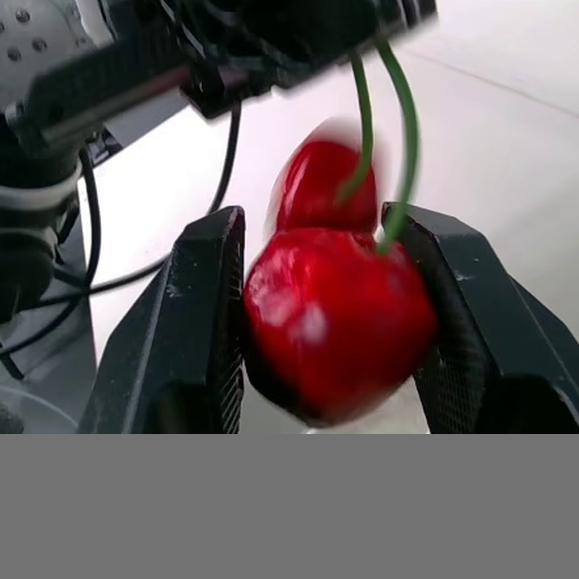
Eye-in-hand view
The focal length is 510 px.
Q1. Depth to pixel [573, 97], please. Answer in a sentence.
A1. The z-distance from the camera to pixel [573, 97] is 0.361 meters.

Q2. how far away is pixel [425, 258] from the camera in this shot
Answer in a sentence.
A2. Relative to the camera, pixel [425, 258] sits at a depth of 0.079 meters.

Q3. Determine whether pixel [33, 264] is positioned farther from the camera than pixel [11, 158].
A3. Yes

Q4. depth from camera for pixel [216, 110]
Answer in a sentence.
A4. Pixel [216, 110] is at a depth of 0.121 meters.

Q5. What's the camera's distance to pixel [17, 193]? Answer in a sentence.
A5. Pixel [17, 193] has a depth from the camera of 0.235 meters.

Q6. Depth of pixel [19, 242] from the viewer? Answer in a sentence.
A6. The z-distance from the camera to pixel [19, 242] is 0.249 meters.

